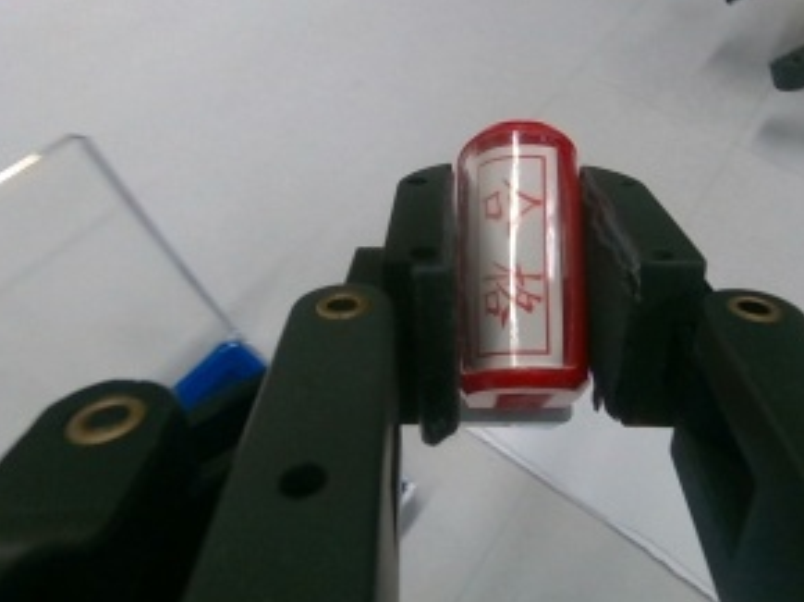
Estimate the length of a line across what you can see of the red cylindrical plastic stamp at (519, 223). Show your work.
True size ≈ 5.0 cm
Edge pixels: (516, 122), (525, 408)
Apparent size = √((525 − 516)² + (408 − 122)²) = 286 px
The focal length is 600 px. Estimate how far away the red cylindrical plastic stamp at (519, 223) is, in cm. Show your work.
Distance = focal length × true size / apparent size = 600 × 5.0 / 286 = 10.5 cm
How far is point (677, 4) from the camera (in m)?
0.373
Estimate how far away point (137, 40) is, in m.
0.326
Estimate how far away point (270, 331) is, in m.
0.234
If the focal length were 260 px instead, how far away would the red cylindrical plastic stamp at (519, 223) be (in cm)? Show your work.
Distance = focal length × true size / apparent size = 260 × 5.0 / 286 = 4.5 cm
